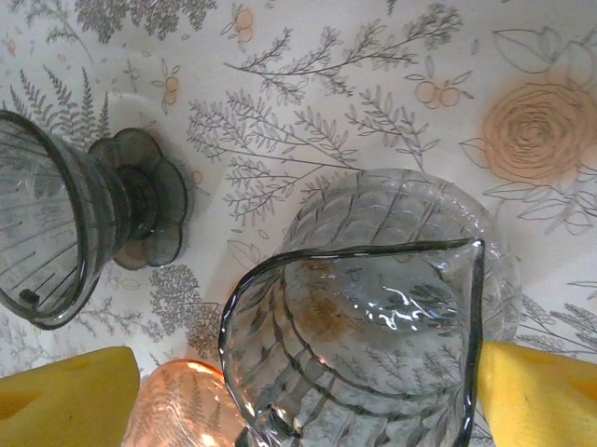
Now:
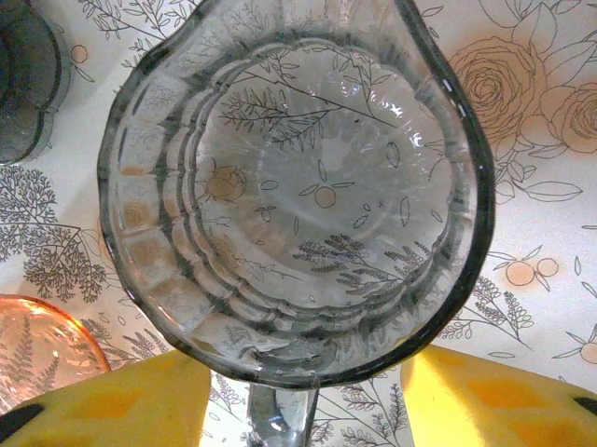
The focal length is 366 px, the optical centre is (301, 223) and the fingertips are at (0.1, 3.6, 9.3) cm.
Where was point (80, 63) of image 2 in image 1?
[198, 184]
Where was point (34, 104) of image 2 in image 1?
[174, 221]
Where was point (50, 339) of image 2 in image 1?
[212, 390]
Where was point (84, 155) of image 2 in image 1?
[212, 249]
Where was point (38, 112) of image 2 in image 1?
[178, 226]
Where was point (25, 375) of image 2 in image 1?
[200, 418]
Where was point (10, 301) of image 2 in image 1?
[182, 364]
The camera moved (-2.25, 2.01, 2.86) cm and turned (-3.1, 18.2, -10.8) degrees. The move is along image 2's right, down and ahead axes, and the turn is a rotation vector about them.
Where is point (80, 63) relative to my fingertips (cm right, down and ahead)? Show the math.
Match in image 1: (198, 184)
Lens distortion: small
With the camera's turn undone = (198, 184) rotated by (3.1, -18.2, 10.8) degrees = (67, 122)
Shift in y = 122 - 63 = 59 px
Pixels from centre = 122 - 223 = -101 px
Depth = (focal length * move down - pixels from centre * move ahead) / shift = (366 * 2.01 - (-101) * 2.86) / 59 = (735.66 - (-288.86)) / 59 = 1024.52 / 59 = 17.4 cm
Right of the camera ~ -10.7 cm
Down from the camera ~ -7.7 cm
From the fingertips = (right, down, depth) - fingertips = (-10.7, -7.7, 17.4) - (0.1, 3.6, 9.3) = (-10.8, -11.3, 8.1) cm
Between the fingers? no
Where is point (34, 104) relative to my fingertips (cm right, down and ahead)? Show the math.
Match in image 1: (174, 221)
Lens distortion: small
With the camera's turn undone = (174, 221) rotated by (3.1, -18.2, 10.8) degrees = (27, 158)
Shift in y = 158 - 104 = 54 px
Pixels from centre = 158 - 223 = -65 px
Depth = (focal length * move down - pixels from centre * move ahead) / shift = (366 * 2.01 - (-65) * 2.86) / 54 = (735.66 - (-185.9)) / 54 = 921.56 / 54 = 17.1 cm
Right of the camera ~ -12.7 cm
Down from the camera ~ -5.6 cm
From the fingertips = (right, down, depth) - fingertips = (-12.7, -5.6, 17.1) - (0.1, 3.6, 9.3) = (-12.8, -9.2, 7.8) cm
Between the fingers? no
